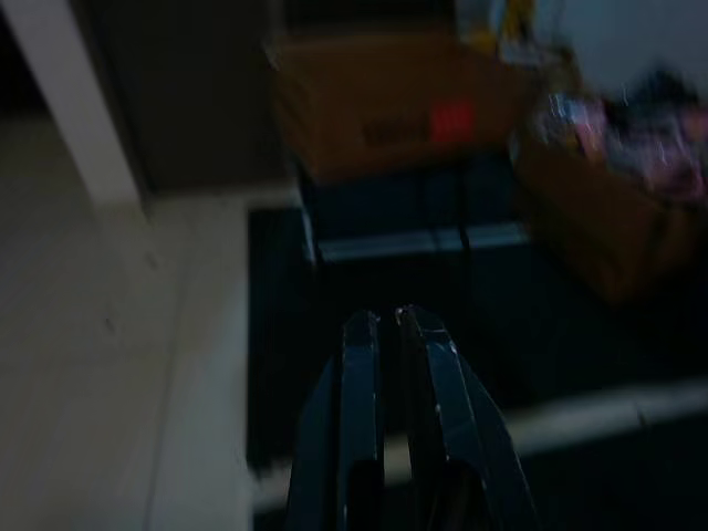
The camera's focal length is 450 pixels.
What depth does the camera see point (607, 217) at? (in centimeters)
about 104.2 centimeters

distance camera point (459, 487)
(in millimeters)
about 65 millimeters

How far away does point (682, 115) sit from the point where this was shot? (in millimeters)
about 1129 millimeters

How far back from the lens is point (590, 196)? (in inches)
about 42.2 inches

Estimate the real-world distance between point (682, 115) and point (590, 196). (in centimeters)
about 34.1 centimeters

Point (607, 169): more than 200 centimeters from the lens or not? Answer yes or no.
no

